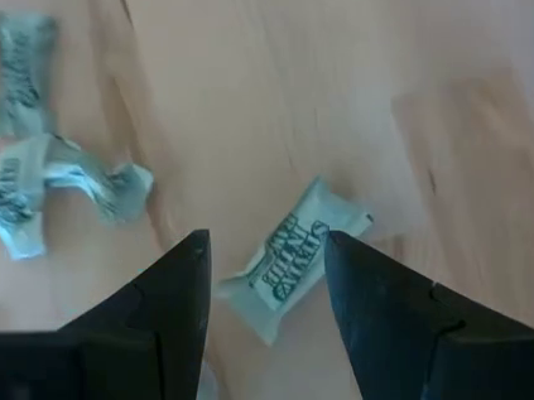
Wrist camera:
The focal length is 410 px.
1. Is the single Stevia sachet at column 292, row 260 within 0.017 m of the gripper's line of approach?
no
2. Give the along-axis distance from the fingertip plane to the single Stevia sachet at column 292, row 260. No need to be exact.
4 cm
